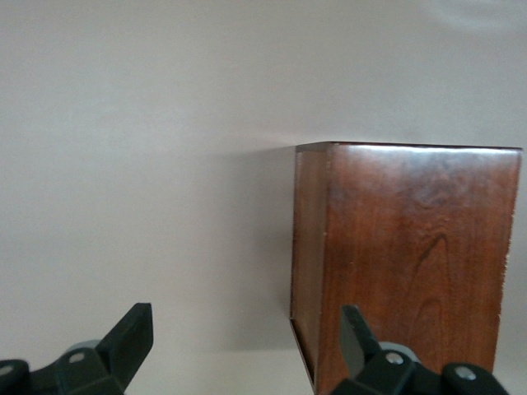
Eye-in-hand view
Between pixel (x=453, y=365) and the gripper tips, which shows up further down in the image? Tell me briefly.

Pixel (x=453, y=365) is further down in the image.

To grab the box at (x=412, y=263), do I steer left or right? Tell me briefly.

Confirmed: right.

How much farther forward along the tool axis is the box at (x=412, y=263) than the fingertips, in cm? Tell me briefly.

Estimated 24.9 cm.

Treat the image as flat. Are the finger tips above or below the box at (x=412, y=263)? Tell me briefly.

The finger tips appear below the box at (x=412, y=263) in the image.

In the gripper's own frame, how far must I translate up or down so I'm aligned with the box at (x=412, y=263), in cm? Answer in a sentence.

Move 4.2 cm down.

